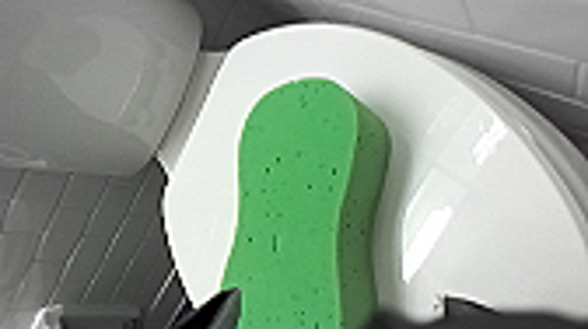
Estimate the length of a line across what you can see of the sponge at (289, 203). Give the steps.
Actual size: about 10.8 cm
Edges: (241, 199), (373, 212)
Size in the image = sqrt((373 - 241)^2 + (212 - 199)^2) = 133 px
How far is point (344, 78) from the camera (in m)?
0.30
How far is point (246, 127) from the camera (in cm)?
27.2
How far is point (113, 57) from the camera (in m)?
0.44
